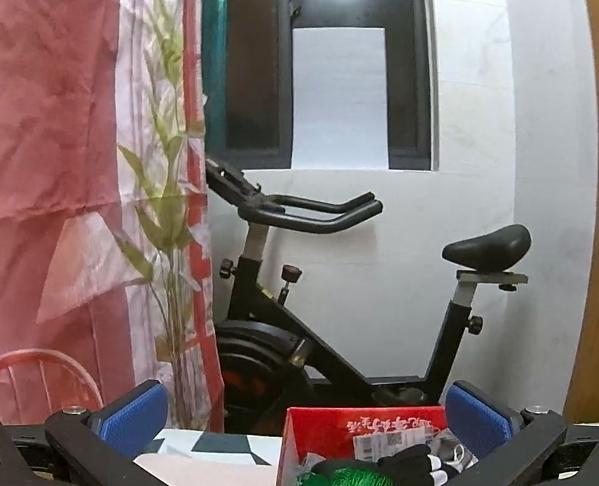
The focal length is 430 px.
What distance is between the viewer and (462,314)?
3.631ft

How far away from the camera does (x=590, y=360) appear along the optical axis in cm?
76.9

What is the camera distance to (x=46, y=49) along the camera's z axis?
16.76 inches

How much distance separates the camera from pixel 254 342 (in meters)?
1.170

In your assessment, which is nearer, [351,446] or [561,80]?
[351,446]

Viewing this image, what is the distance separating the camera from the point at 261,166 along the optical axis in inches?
59.95

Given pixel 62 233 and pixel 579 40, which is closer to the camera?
pixel 62 233

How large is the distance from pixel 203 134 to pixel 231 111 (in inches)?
25.30

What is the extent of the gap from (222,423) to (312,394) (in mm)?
270

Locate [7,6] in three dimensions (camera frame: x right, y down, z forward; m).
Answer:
(-0.316, -0.268, 0.338)

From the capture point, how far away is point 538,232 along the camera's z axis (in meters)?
1.127

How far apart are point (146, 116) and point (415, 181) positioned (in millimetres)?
909

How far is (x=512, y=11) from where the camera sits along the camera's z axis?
1181mm

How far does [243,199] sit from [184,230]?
0.645 feet

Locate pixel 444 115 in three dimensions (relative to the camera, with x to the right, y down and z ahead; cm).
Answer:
(46.6, -42.4, 131.3)

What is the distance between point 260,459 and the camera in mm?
692

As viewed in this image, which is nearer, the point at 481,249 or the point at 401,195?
the point at 481,249

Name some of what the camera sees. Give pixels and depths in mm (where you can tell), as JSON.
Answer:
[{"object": "red cardboard box", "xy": [313, 427], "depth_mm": 634}, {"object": "patterned tablecloth", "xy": [209, 456], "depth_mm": 694}, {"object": "labelled packet", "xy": [386, 442], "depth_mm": 627}, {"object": "red wire chair", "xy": [18, 390]}, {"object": "exercise bike", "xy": [317, 347], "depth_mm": 1180}]
